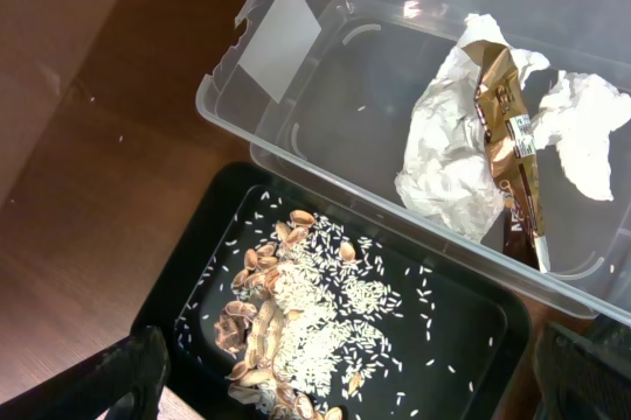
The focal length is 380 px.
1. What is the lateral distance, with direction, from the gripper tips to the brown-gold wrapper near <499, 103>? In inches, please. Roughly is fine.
4 inches right
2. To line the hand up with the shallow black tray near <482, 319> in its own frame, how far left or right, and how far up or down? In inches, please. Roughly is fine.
4 inches right and 5 inches down
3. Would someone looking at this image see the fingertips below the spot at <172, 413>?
no
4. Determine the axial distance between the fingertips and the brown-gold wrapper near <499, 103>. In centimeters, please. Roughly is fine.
21 centimeters
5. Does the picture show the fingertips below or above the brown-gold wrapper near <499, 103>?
below
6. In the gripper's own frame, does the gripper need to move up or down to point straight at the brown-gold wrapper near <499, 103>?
up
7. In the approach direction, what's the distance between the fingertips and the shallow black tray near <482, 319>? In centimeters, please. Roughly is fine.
15 centimeters
